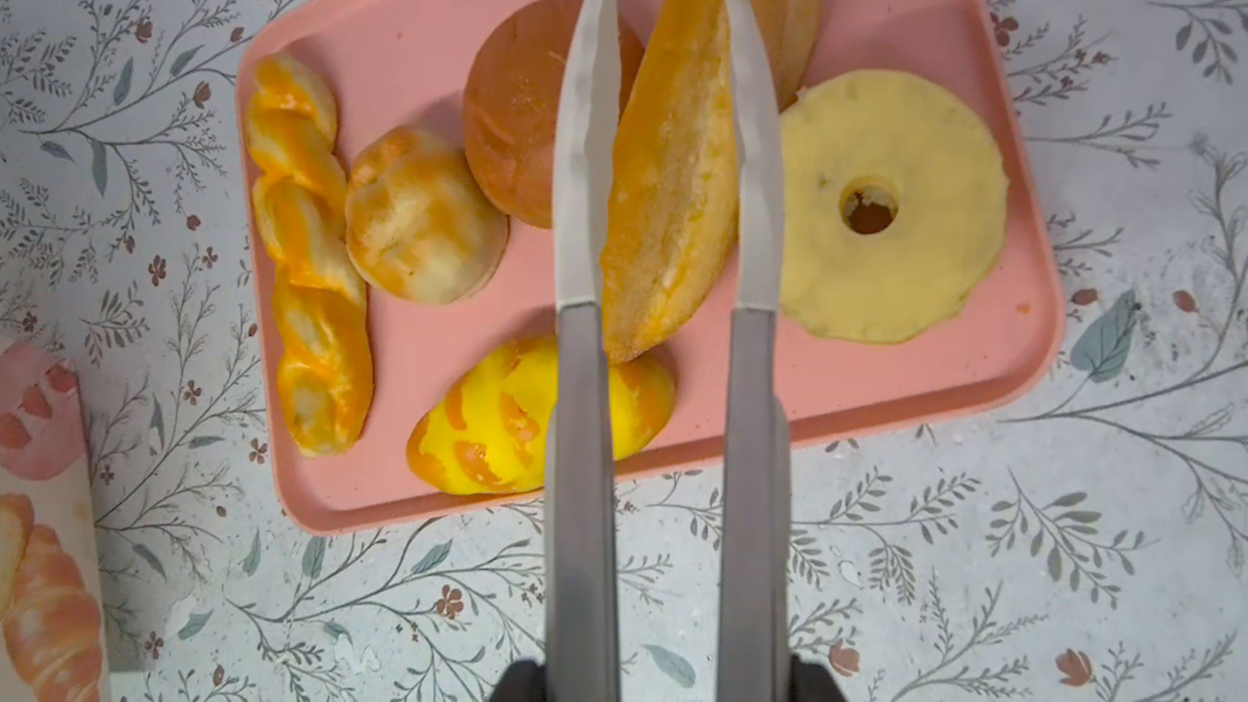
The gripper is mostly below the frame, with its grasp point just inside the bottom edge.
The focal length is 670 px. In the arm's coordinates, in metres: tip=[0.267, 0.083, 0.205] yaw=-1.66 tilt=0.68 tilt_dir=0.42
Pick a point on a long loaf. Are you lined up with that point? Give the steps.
Long loaf: at (671, 179)
Going straight down, the gripper lands at: (664, 701)
Error right in the image ≈ -0.046 m
Error up in the image ≈ 0.111 m
Image right, in the arm's axes = (cos(yaw), sin(yaw)) = (cos(-1.66), sin(-1.66)) = (-0.089, -0.996)
Image up, in the arm's axes = (-sin(yaw), cos(yaw)) = (0.996, -0.089)
Move = error right * image right + error up * image up = -0.046 * (-0.089, -0.996) + 0.111 * (0.996, -0.089) = (0.115, 0.036) m
New position = tip + move = (0.267, 0.083) + (0.115, 0.036) = (0.382, 0.119) m
Distance to move = sqrt(0.115^2 + 0.036^2) = 0.121 m
Lined up (within 0.02 m)? 0.121 >= 0.02, so no
